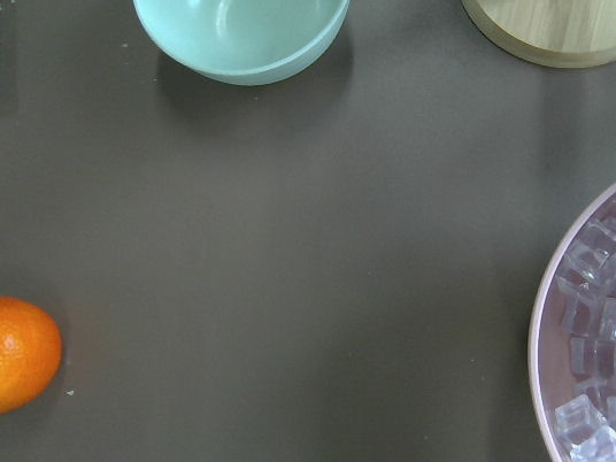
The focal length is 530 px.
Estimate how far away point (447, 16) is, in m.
0.362
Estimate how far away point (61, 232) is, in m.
0.359
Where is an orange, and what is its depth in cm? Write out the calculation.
Pixel: (29, 332)
Edges: (31, 305), (31, 400)
Size in pixels = 400 − 305 = 95 px
Actual size ≈ 5.7 cm
Depth = focal length × actual size / size in pixels = 530 × 5.7 / 95 = 31.8 cm
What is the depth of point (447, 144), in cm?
34.8
